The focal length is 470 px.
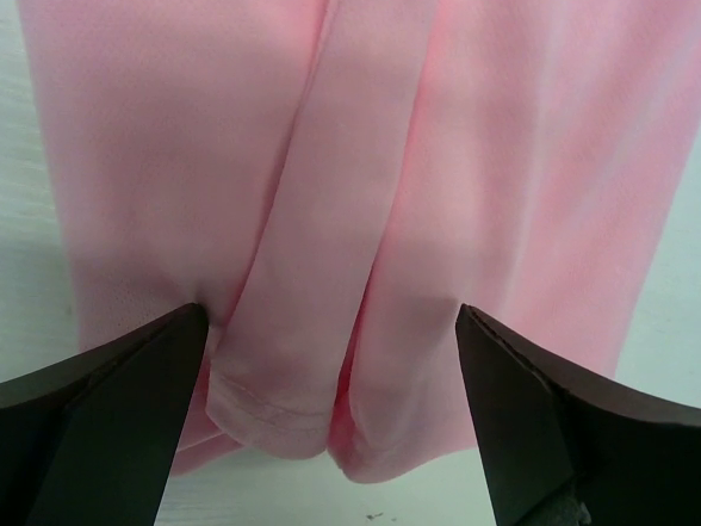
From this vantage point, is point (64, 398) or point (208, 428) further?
point (208, 428)

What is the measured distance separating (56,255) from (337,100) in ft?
0.298

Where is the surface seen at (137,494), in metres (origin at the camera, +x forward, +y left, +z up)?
(0.103, 0.048, -0.052)

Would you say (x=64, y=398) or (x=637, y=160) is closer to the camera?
(x=64, y=398)

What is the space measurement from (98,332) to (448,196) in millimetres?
113

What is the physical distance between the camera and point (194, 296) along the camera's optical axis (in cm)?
14.1

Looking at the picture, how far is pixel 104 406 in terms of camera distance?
8.9 centimetres

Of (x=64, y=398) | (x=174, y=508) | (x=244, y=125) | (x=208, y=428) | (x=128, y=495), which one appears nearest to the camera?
(x=64, y=398)

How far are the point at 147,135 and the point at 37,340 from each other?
74mm

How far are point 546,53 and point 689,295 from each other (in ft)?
0.467

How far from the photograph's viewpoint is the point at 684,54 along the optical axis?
0.150m

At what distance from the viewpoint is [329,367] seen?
14.8cm

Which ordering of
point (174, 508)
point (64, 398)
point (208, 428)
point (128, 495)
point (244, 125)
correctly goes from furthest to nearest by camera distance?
1. point (174, 508)
2. point (208, 428)
3. point (244, 125)
4. point (128, 495)
5. point (64, 398)

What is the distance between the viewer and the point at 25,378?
87mm

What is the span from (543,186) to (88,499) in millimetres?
146

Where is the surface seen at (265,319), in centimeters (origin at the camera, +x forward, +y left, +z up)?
(14.0, 2.6, -1.7)

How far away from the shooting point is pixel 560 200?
157 millimetres

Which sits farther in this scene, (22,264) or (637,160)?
(637,160)

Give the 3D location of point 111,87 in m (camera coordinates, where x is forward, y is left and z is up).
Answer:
(0.114, 0.059, 0.043)

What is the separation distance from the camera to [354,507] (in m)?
0.206

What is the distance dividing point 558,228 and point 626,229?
33mm

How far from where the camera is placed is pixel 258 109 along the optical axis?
12.4 centimetres

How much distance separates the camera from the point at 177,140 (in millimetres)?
123
